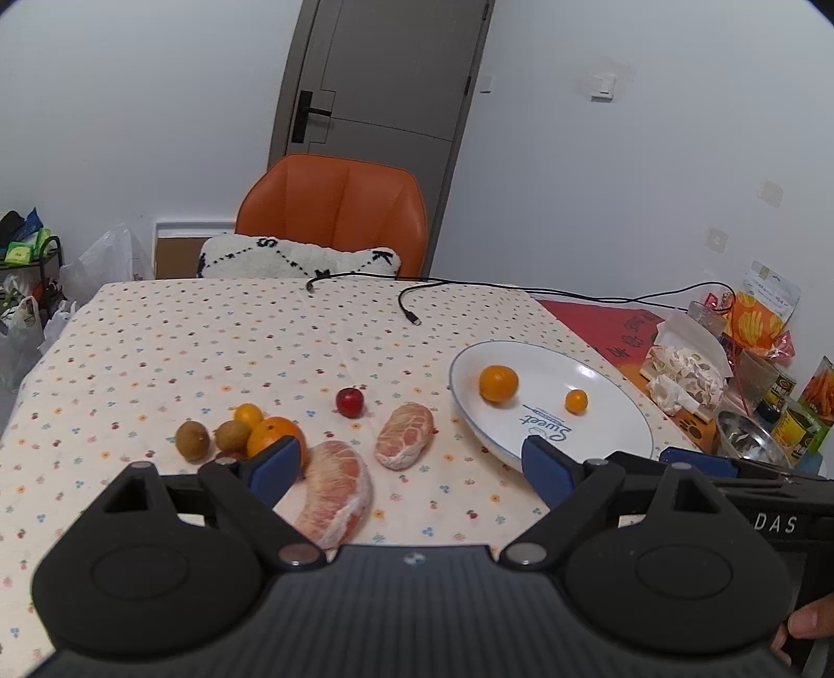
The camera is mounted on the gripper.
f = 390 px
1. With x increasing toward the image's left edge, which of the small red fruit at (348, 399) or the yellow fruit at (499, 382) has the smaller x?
The yellow fruit
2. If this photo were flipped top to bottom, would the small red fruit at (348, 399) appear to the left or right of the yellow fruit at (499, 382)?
Left
